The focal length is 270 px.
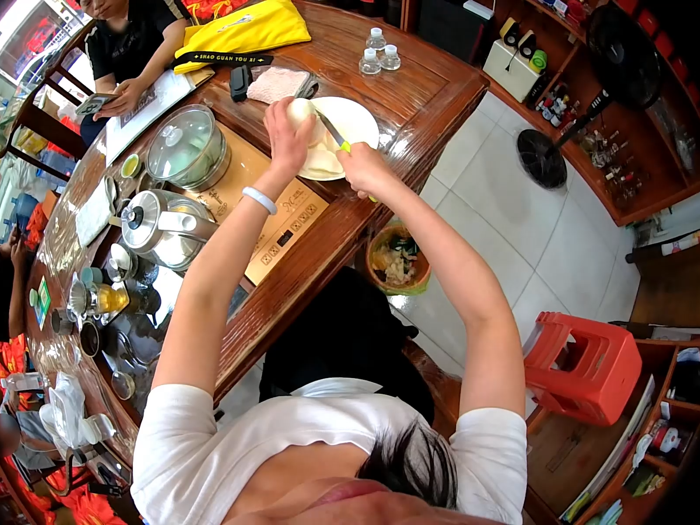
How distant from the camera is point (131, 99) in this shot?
1.340 ft

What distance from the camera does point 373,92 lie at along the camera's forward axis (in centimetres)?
46.1

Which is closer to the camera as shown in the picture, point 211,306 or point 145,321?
point 211,306

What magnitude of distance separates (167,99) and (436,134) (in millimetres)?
629

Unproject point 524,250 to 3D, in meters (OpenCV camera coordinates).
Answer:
(0.822, -0.055, 1.067)

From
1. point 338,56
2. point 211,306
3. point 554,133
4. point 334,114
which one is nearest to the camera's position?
point 211,306

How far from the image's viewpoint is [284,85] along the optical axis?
1.455ft

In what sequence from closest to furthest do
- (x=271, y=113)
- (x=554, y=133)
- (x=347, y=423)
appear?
(x=347, y=423) → (x=271, y=113) → (x=554, y=133)

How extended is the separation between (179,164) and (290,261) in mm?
304

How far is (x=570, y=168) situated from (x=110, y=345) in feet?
6.661

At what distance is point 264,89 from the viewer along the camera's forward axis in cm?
44.3

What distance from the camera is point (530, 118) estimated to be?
1.077 m

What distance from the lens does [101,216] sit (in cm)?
42.1

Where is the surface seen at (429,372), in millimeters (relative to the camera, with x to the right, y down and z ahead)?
(141, 190, 424)

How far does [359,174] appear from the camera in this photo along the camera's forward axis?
0.326m

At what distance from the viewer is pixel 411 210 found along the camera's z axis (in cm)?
30.9

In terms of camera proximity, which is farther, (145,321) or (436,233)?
(145,321)

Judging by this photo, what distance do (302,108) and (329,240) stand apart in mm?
214

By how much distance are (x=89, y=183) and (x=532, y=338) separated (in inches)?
70.52

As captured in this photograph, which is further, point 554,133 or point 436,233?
point 554,133

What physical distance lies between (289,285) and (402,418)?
0.265m

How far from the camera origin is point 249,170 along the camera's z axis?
0.518 m

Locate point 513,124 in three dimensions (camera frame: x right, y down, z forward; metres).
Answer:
(0.898, -0.726, 1.100)
